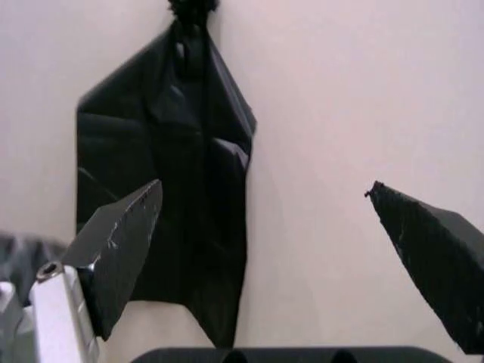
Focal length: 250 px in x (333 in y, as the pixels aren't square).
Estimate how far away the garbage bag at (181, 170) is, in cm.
36.2
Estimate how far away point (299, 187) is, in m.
0.398
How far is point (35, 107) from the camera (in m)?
0.431
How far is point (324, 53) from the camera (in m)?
0.378
